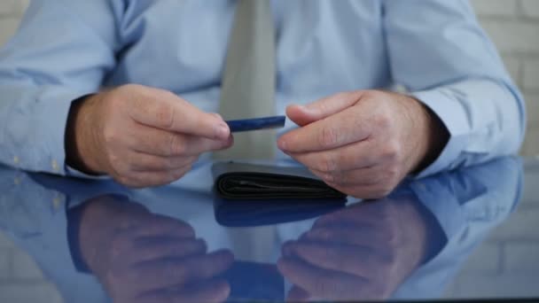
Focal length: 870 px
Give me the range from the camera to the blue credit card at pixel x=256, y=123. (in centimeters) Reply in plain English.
64.9 centimeters from the camera.
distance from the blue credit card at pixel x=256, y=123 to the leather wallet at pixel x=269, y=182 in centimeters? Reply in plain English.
My estimate is 7.0 centimeters.
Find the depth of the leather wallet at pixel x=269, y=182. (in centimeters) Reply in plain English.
It's roughly 70.2 centimeters from the lens.
